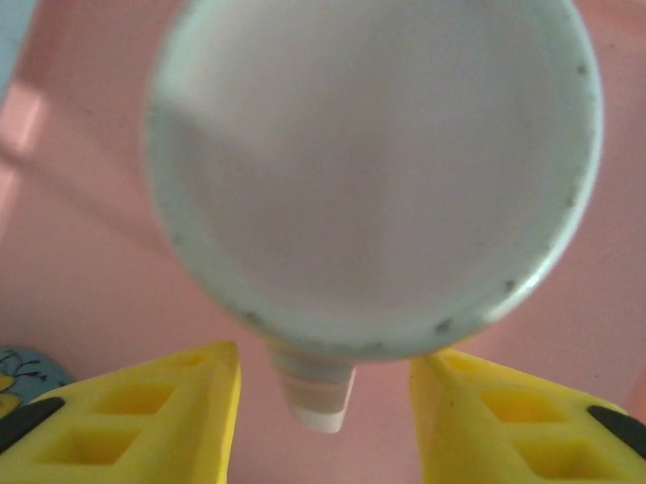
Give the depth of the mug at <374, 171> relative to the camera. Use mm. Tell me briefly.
Depth: 46 mm.
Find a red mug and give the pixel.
I can't see the red mug here.
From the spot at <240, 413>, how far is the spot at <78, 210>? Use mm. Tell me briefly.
That's roughly 109 mm.
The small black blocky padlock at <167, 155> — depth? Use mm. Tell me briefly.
I can't spot any small black blocky padlock.
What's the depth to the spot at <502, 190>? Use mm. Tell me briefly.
I'd say 42 mm.
